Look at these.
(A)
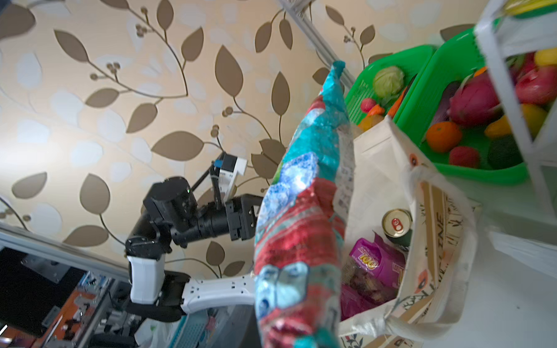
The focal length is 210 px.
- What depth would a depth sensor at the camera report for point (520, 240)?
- The distance between the lens and point (520, 240) is 28.3 cm.
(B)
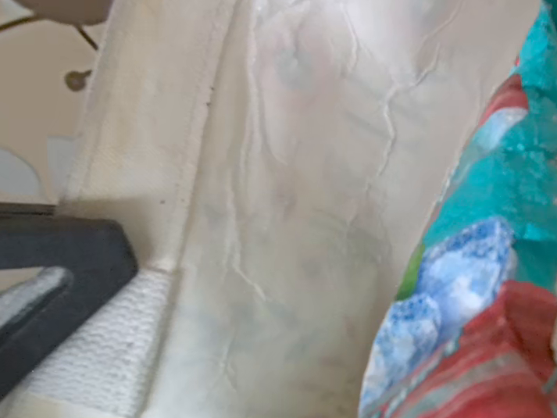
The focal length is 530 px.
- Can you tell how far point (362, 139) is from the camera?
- Point (362, 139) is at a depth of 20.3 cm.
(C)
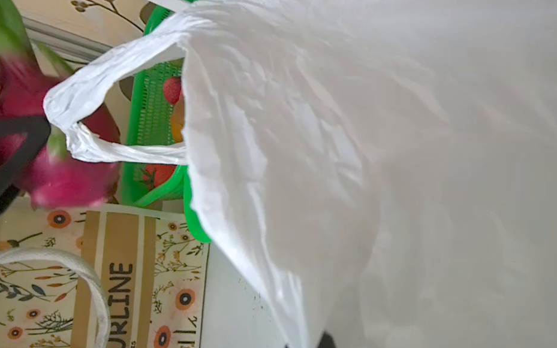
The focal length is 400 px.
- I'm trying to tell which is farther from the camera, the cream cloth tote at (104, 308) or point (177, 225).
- Of the cream cloth tote at (104, 308) and point (177, 225), the more distant from the viewpoint is point (177, 225).
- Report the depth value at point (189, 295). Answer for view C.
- The distance from the camera to point (189, 295) comes out to 63.4 cm.
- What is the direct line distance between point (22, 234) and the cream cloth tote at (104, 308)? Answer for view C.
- Between point (22, 234) and the cream cloth tote at (104, 308), the distance is 14.5 cm.
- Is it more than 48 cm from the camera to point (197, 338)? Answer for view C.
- Yep
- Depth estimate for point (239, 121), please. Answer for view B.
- Looking through the camera, point (239, 121) is about 17.6 cm away.
